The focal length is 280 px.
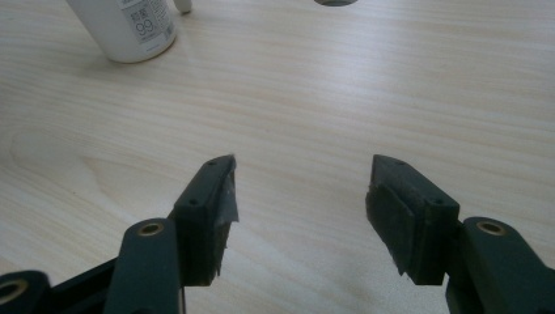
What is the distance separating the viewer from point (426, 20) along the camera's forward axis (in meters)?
0.25

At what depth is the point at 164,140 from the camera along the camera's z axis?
0.644 ft

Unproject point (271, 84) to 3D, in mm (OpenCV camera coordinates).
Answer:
(-4, -57, 218)

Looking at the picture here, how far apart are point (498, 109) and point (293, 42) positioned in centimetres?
16.0

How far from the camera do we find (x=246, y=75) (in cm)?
22.9

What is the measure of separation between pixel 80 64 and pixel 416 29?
0.30 metres

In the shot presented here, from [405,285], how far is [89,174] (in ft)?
0.64

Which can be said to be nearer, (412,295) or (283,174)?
(412,295)

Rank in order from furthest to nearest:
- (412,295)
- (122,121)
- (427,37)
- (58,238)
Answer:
(427,37)
(122,121)
(58,238)
(412,295)

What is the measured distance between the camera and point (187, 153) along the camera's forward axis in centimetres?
18.7

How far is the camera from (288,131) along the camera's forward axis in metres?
0.19

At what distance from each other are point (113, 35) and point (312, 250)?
228 mm

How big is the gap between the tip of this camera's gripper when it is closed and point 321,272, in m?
0.05

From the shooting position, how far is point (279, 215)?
0.508 ft

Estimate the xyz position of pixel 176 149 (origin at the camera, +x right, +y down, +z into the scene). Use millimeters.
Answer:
(-67, -6, 190)

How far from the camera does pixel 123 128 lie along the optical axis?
0.21 m

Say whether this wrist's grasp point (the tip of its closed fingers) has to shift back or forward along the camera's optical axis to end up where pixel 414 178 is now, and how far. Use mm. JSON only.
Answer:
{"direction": "back", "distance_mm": 30}

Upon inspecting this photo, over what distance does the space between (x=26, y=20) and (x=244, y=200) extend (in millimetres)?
374

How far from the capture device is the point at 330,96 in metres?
0.20

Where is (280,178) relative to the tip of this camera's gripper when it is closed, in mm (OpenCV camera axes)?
(-6, 4, 56)

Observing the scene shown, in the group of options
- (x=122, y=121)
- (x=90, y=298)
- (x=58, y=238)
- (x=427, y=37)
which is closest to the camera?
(x=90, y=298)

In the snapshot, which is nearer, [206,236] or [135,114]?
[206,236]

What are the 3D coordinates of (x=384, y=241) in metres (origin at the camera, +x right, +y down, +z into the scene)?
(0.035, 0.027, 0.091)

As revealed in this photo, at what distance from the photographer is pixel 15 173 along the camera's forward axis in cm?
19.3

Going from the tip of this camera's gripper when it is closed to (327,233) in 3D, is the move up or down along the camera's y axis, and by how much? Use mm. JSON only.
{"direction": "down", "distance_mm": 31}

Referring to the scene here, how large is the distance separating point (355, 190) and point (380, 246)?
33 mm

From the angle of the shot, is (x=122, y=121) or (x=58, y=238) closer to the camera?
(x=58, y=238)
